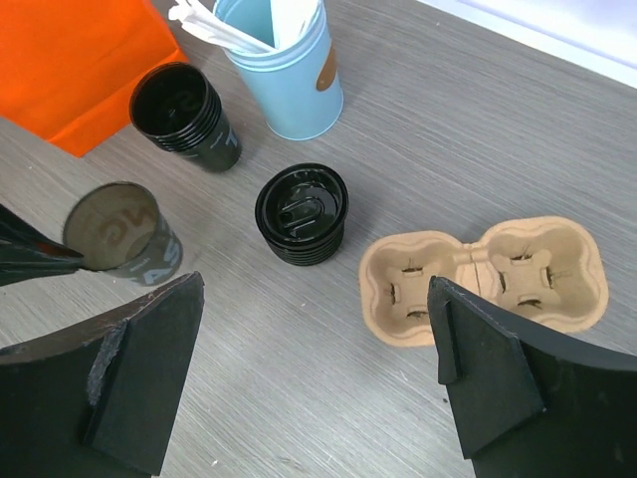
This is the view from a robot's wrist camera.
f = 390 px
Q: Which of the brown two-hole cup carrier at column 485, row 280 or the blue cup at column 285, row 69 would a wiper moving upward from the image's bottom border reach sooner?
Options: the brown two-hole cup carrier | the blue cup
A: the brown two-hole cup carrier
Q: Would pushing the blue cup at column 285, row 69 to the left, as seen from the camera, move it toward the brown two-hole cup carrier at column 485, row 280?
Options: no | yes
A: no
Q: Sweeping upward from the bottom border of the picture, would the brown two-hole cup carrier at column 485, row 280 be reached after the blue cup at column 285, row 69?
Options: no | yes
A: no
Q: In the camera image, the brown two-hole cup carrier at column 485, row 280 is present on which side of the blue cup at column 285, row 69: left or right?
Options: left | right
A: right
